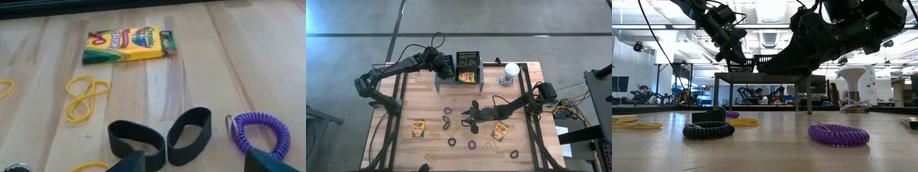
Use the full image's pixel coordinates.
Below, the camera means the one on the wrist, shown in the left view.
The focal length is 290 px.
Compute the distance along the gripper's forward axis from the finger tips to the purple coil at pixel (259, 132). (Unit: cm) Roughly is fine. Leave out the unit.
14

Test item: indicate whether the purple coil at pixel (259, 132) is located left or right of the gripper.
right

